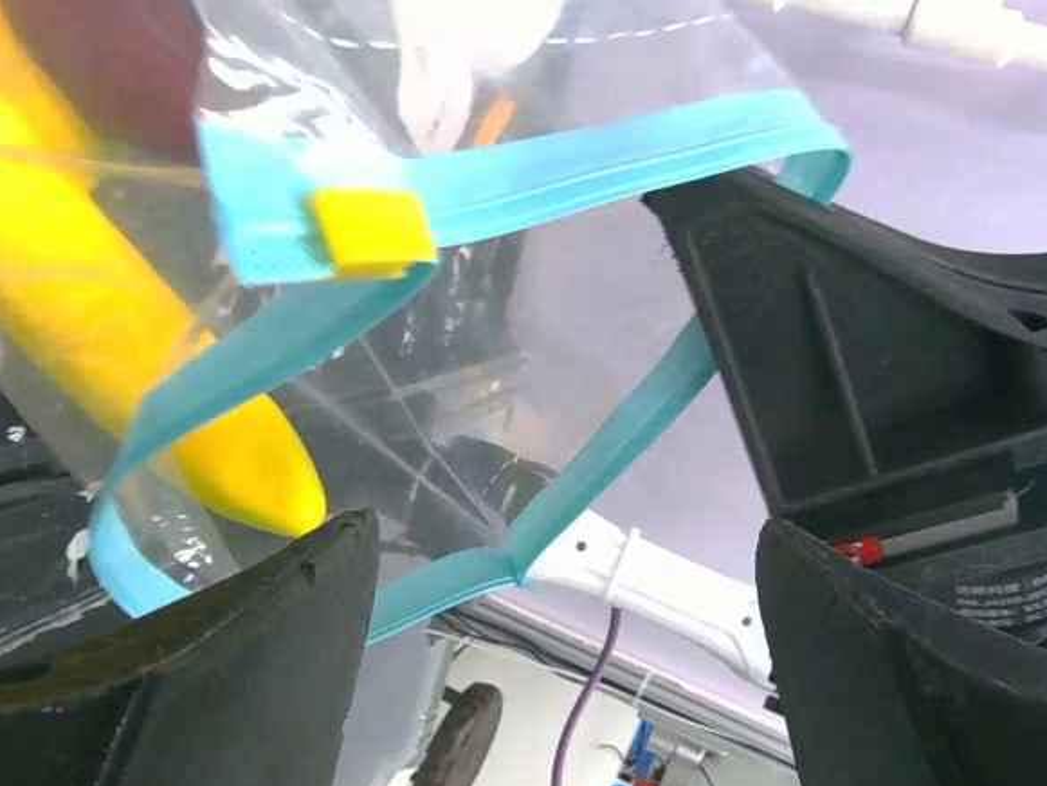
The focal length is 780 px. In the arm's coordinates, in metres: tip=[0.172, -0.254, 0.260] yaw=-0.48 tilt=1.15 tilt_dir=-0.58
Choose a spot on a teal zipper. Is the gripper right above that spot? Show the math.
Teal zipper: at (582, 172)
Where the gripper would land: left of the picture
Offset right in the picture ≈ 0.044 m
Offset up in the picture ≈ 0.048 m
Picture right, in the arm's axes = (cos(yaw), sin(yaw)) = (cos(-0.48), sin(-0.48)) = (0.887, -0.462)
Picture up, in the arm's axes = (-sin(yaw), cos(yaw)) = (0.462, 0.887)
Move = offset right * picture right + offset up * picture up = 0.044 * (0.887, -0.462) + 0.048 * (0.462, 0.887) = (0.061, 0.022) m
Target = tip + move = (0.172, -0.254) + (0.061, 0.022) = (0.233, -0.232) m
Length of the move = sqrt(0.061^2 + 0.022^2) = 0.065 m
Lined up (within 0.02 m)? 0.065 >= 0.02, so no
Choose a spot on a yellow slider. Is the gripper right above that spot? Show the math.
Yellow slider: at (372, 229)
Where the gripper would land: left of the picture
Offset right in the picture ≈ 0.007 m
Offset up in the picture ≈ 0.058 m
Picture right, in the arm's axes = (cos(yaw), sin(yaw)) = (cos(-0.48), sin(-0.48)) = (0.887, -0.462)
Picture up, in the arm's axes = (-sin(yaw), cos(yaw)) = (0.462, 0.887)
Move = offset right * picture right + offset up * picture up = 0.007 * (0.887, -0.462) + 0.058 * (0.462, 0.887) = (0.033, 0.048) m
Target = tip + move = (0.172, -0.254) + (0.033, 0.048) = (0.205, -0.206) m
Length of the move = sqrt(0.033^2 + 0.048^2) = 0.058 m
Lined up (within 0.02 m)? 0.058 >= 0.02, so no
